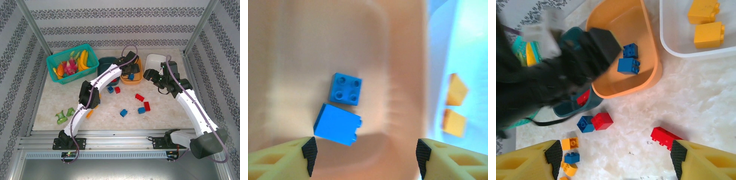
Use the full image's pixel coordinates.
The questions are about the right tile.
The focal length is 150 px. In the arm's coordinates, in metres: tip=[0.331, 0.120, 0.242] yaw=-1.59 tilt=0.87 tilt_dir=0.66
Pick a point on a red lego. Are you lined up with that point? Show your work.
Red lego: pixel (583, 97)
Spot straight below the gripper: (689, 128)
Offset right in the image ≈ -0.252 m
Offset up in the image ≈ 0.079 m
Image right, in the arm's axes = (cos(yaw), sin(yaw)) = (cos(-1.59), sin(-1.59)) = (-0.019, -1.000)
Image up, in the arm's axes = (-sin(yaw), cos(yaw)) = (1.000, -0.019)
Move = offset right * image right + offset up * image up = -0.252 * (-0.019, -1.000) + 0.079 * (1.000, -0.019) = (0.084, 0.250) m
Goal = tip + move = (0.331, 0.120) + (0.084, 0.250) = (0.415, 0.370) m
Length of the move = sqrt(0.084^2 + 0.250^2) = 0.264 m
Lined up (within 0.02 m)? 0.264 >= 0.02, so no
